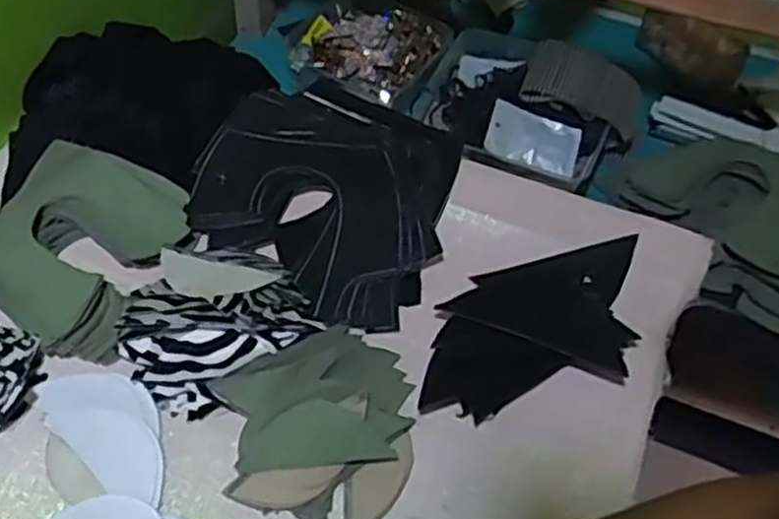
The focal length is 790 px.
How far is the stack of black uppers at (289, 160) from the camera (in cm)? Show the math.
Opposite edges: (201, 154), (440, 258)
Actual size ≈ 23.1 cm
Size in pixels = √((440 - 201)² + (258 - 154)²) = 261 px
Depth = focal length × actual size / size in pixels = 790 × 23.1 / 261 = 69.9 cm
